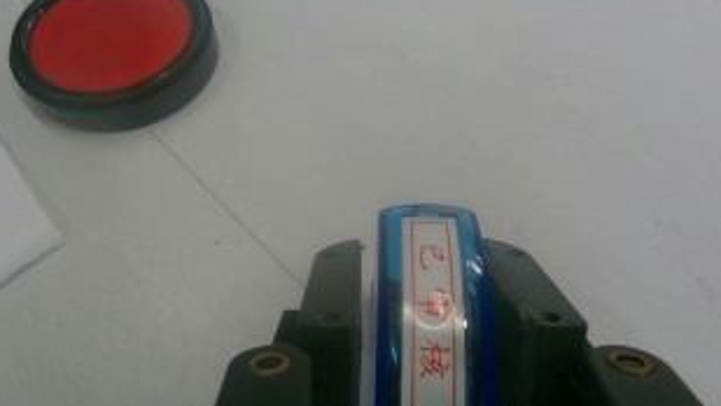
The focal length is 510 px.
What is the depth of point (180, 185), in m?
0.163
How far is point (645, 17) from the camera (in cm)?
19.7
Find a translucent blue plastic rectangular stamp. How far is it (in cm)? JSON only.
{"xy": [432, 400], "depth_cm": 8.2}
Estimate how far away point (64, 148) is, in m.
0.170
